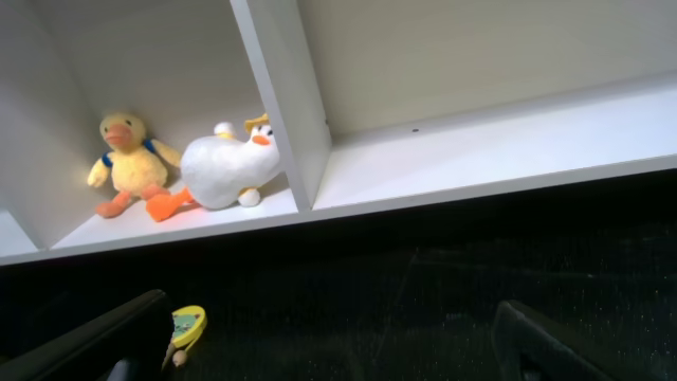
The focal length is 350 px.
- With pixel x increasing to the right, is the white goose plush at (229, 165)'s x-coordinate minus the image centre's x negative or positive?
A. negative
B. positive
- A.
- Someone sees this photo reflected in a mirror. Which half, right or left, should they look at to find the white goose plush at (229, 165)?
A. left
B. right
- B.
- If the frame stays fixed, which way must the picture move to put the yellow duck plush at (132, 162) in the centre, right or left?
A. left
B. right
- B.
